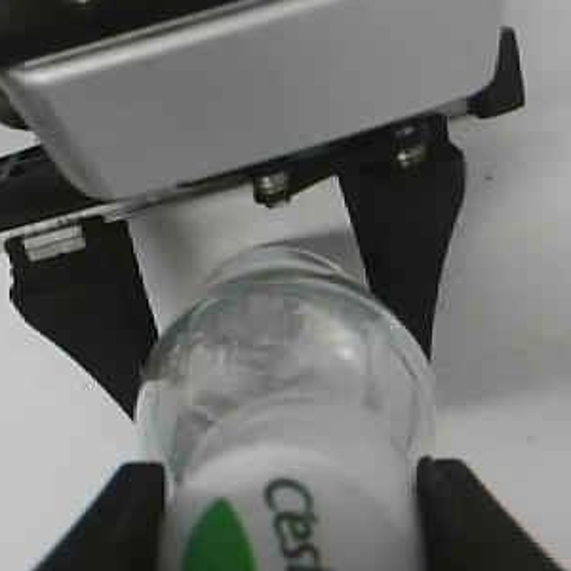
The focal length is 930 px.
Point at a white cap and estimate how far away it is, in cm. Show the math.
Position in the image: (292, 554)
Endpoints: (160, 558), (423, 558)
Size in the image = 423 - 160 = 263 px
Physical size: about 2.8 cm
Distance = focal length * physical size / size in the image = 930 * 2.8 / 263 = 9.9 cm
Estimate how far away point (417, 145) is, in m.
0.20
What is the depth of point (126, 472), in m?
0.11
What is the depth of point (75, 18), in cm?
12.1
